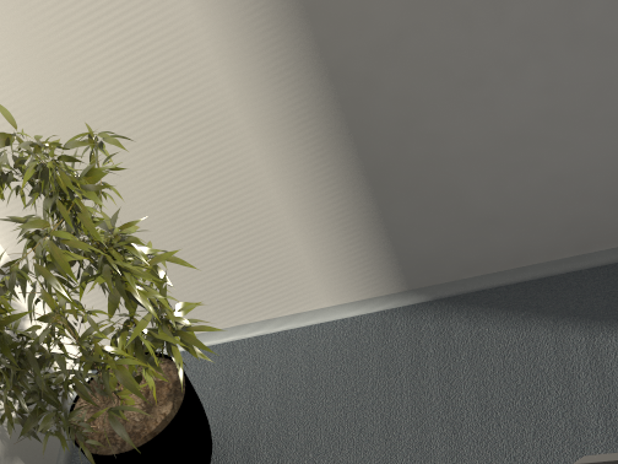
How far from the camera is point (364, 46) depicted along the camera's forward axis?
2.61 m

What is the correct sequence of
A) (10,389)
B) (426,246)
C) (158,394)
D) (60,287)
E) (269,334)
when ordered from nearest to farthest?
(60,287) → (10,389) → (158,394) → (426,246) → (269,334)

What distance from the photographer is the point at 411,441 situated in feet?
9.23

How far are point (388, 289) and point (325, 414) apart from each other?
0.43 metres

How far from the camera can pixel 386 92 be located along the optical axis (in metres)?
2.70

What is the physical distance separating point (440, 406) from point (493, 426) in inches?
6.4

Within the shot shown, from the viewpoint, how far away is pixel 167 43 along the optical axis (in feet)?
8.60

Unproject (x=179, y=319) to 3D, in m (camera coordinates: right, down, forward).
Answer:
(-0.31, 0.21, 2.61)

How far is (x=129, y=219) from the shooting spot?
3.01m

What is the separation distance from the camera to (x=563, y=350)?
2866mm

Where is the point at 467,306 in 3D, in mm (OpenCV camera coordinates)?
(454, 212, 3089)

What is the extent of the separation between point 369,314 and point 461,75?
84 centimetres

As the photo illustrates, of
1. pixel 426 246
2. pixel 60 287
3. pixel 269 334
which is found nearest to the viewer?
pixel 60 287

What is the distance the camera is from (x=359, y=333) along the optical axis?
3147 mm

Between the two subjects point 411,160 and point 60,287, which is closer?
point 60,287

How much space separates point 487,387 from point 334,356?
18.8 inches

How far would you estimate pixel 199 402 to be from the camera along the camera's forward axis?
2.85m

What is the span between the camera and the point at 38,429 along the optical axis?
254 centimetres

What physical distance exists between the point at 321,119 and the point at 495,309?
76cm

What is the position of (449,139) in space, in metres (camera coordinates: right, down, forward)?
(0.36, -0.24, 2.79)

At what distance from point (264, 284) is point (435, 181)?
617 mm

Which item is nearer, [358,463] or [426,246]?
[358,463]

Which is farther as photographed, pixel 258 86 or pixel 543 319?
pixel 543 319
